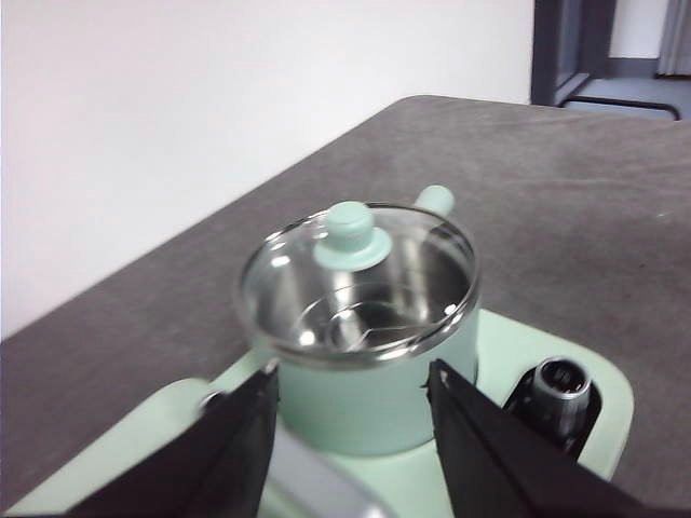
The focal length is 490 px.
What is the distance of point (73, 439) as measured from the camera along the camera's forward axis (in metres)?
0.42

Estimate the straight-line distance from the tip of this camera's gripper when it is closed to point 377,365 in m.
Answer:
0.14

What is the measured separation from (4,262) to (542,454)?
2.024 ft

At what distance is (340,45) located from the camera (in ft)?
2.74

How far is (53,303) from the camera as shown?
0.59m

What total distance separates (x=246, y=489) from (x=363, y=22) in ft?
2.94

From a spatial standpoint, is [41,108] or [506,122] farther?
[506,122]

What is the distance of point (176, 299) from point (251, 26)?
39.9cm

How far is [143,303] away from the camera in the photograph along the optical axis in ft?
1.86

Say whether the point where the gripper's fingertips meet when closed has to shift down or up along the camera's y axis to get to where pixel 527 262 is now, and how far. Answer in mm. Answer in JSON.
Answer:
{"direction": "up", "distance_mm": 26}

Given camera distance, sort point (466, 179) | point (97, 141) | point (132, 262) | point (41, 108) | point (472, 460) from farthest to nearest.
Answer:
point (466, 179)
point (132, 262)
point (97, 141)
point (41, 108)
point (472, 460)

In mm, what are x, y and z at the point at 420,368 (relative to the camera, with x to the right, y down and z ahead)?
(37, 61, 272)

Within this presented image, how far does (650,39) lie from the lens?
9.651 feet

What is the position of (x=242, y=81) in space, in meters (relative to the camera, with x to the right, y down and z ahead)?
(-0.159, -0.255, 0.705)

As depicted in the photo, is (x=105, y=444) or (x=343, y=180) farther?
(x=343, y=180)

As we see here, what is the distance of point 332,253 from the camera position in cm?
30.8

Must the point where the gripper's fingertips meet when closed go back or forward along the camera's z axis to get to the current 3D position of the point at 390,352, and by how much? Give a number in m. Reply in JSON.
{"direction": "forward", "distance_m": 0.137}

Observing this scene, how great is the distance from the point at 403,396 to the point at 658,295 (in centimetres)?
31.9

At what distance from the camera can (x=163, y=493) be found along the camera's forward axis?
7.2 cm

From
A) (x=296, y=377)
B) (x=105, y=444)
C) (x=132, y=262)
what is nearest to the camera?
(x=296, y=377)

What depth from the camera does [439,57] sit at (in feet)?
3.55

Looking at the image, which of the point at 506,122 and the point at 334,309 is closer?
the point at 334,309

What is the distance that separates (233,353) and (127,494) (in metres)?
0.42

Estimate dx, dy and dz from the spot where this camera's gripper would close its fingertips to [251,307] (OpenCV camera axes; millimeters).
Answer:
(-65, 0, 185)

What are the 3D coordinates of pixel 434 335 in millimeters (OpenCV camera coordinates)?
(44, 42, 269)

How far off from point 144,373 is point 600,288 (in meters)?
0.45

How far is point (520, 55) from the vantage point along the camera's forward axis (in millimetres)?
1412
